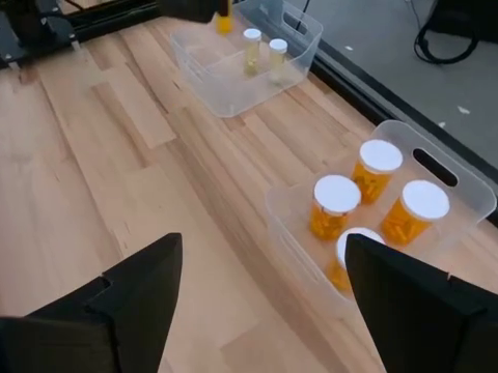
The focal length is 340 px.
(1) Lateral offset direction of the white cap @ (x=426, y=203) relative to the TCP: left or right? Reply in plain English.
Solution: With the gripper as reference, the white cap @ (x=426, y=203) sits to the right.
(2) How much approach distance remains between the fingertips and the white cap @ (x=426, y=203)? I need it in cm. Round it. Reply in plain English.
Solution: The forward offset of the white cap @ (x=426, y=203) from the gripper's fingertips along the gripper's pointing direction is 21 centimetres.
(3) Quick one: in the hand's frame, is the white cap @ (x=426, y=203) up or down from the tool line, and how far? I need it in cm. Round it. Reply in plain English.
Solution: For the arm to point straight at the white cap @ (x=426, y=203), its up/down shift in the end effector's frame is 7 centimetres down.
